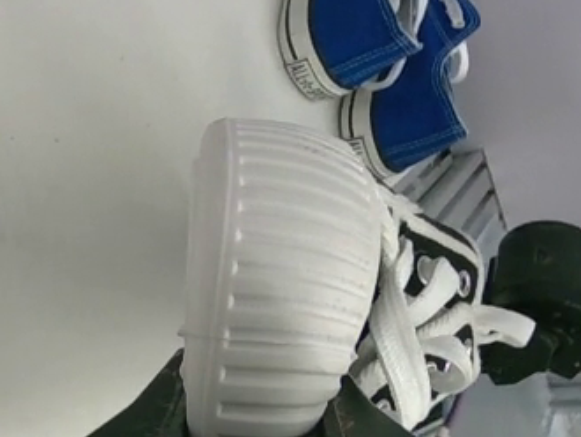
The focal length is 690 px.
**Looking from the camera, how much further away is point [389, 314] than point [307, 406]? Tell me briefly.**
Along the optical axis, point [389, 314] is offset behind point [307, 406] by 53 millimeters.

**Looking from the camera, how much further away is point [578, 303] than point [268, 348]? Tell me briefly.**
Along the optical axis, point [578, 303] is offset behind point [268, 348] by 274 millimeters.

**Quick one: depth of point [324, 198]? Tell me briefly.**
The estimated depth of point [324, 198] from the camera is 109 millimeters.

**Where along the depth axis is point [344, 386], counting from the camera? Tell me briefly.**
The camera sees point [344, 386] at a depth of 113 millimeters.

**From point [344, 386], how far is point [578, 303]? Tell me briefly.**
The actual distance between point [344, 386] and point [578, 303] is close to 300 millimeters.

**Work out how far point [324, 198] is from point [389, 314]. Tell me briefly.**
Point [324, 198] and point [389, 314] are 55 millimeters apart.

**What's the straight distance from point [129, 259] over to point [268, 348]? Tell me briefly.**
The real-world distance between point [129, 259] and point [268, 348] is approximately 213 millimeters.

